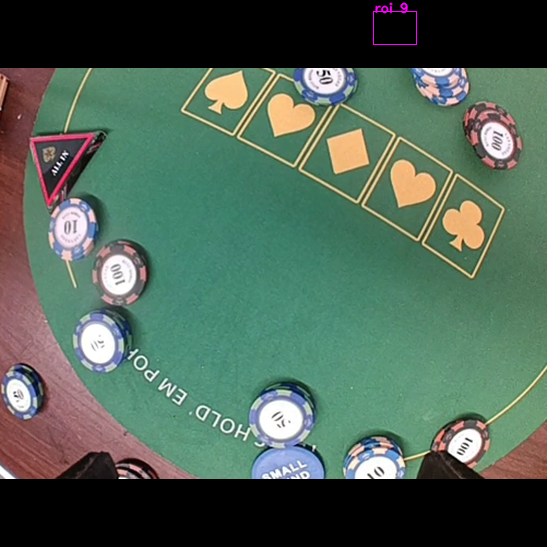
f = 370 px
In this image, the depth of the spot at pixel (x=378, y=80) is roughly 22 cm.
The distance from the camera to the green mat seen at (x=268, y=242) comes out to 23 cm.
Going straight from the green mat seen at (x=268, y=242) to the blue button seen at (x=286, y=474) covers 15 cm.
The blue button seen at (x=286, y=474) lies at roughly 22 cm from the camera.
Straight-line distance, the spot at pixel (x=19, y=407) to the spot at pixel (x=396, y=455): 28 cm.
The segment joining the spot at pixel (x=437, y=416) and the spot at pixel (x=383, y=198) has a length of 15 cm.
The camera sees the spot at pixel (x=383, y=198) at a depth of 22 cm.
